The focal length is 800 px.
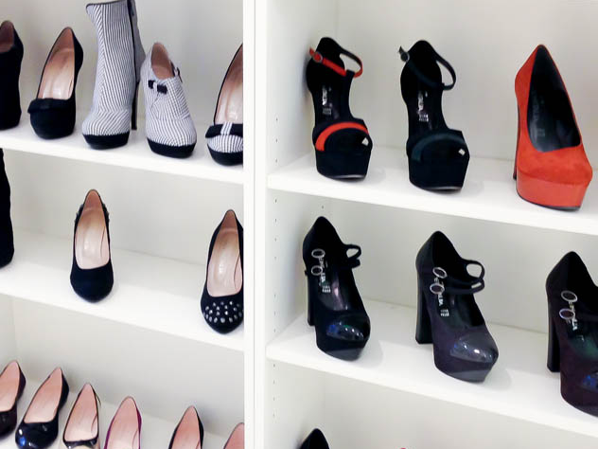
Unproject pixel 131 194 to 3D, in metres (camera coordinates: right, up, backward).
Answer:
(-0.41, 0.07, -1.96)

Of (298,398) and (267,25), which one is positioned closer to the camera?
(267,25)

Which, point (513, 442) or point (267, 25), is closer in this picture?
point (267, 25)

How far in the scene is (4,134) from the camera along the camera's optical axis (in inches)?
66.2

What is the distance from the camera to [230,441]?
1852 mm

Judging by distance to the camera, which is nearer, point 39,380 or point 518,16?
point 518,16

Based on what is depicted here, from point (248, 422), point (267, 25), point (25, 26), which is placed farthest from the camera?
point (25, 26)

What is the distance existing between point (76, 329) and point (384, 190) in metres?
1.14

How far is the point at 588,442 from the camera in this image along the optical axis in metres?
1.62

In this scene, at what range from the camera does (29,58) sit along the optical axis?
6.50 ft

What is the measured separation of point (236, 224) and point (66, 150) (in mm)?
403

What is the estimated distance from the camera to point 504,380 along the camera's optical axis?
1434mm

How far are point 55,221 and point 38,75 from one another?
1.24 feet

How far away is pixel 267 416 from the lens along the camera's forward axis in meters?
1.58

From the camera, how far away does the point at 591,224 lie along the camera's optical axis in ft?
4.00

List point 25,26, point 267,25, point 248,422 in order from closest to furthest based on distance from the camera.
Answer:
point 267,25
point 248,422
point 25,26

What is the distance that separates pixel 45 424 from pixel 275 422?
0.68m

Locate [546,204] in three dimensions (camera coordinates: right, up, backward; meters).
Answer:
(0.39, 0.03, -1.27)

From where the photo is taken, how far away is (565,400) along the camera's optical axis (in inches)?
53.8

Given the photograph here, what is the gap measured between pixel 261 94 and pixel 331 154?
0.52 ft

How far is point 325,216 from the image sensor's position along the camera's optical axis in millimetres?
1715

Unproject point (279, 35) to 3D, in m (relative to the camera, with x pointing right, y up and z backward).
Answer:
(-0.03, 0.33, -1.39)

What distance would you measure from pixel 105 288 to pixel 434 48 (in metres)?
0.85
